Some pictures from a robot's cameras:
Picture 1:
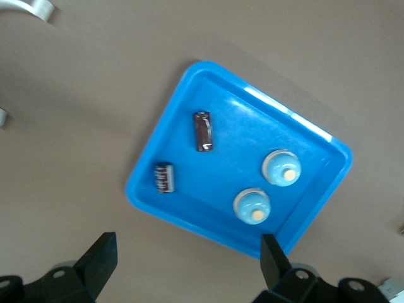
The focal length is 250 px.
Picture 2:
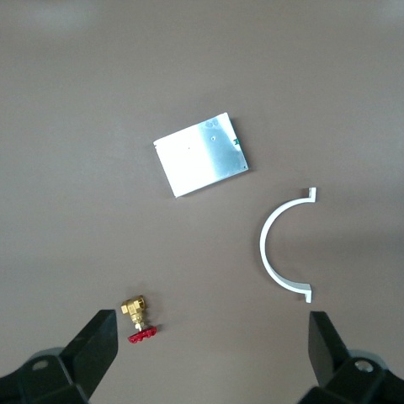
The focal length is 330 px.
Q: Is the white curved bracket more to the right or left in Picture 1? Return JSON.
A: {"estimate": "left"}
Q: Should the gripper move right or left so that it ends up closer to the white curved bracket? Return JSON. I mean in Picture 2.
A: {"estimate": "right"}
